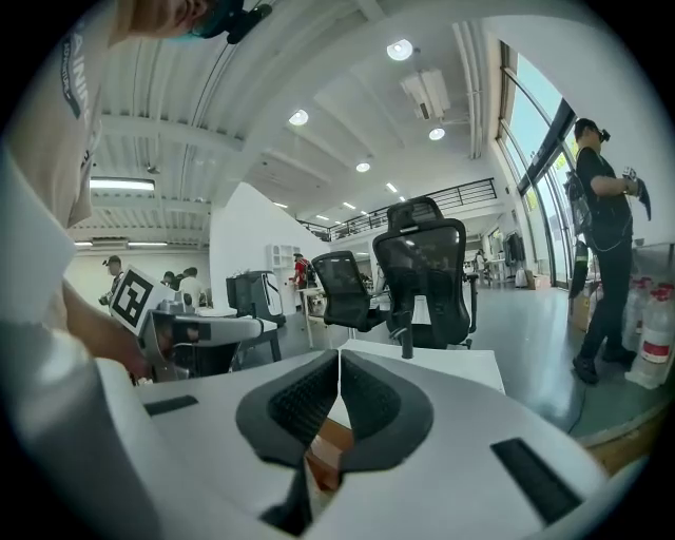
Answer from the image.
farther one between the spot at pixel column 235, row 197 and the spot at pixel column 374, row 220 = spot at pixel column 374, row 220
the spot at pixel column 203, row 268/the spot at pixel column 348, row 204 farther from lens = spot at pixel column 348, row 204
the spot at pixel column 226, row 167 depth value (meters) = 1.73
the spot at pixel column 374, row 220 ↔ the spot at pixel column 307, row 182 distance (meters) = 3.25
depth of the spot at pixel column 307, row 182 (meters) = 6.11
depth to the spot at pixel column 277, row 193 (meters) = 6.13
